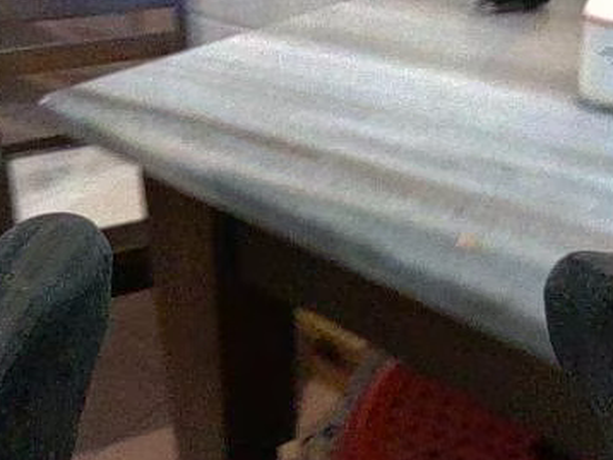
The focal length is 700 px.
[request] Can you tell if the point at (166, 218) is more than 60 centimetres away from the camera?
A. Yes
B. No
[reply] B.
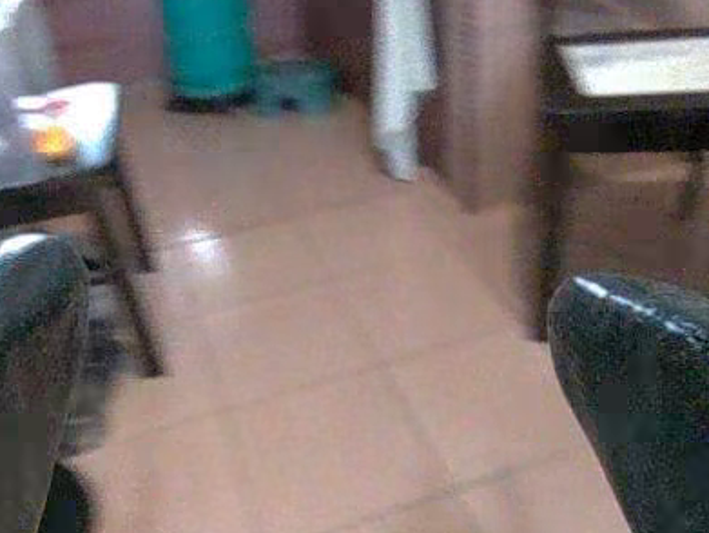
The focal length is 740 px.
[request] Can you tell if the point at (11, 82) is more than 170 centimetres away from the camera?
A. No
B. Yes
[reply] A.
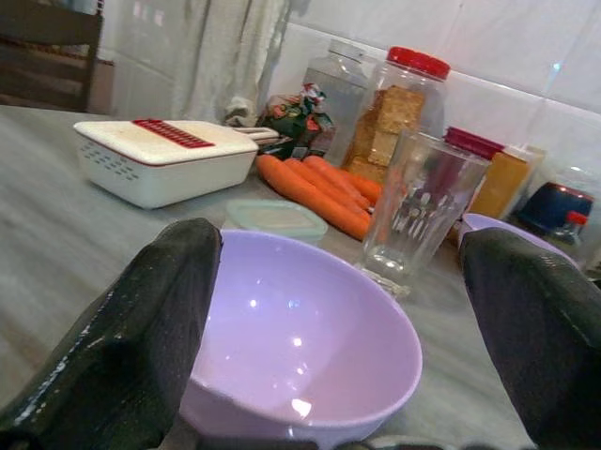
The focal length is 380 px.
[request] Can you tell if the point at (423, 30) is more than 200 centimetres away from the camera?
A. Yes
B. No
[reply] B.
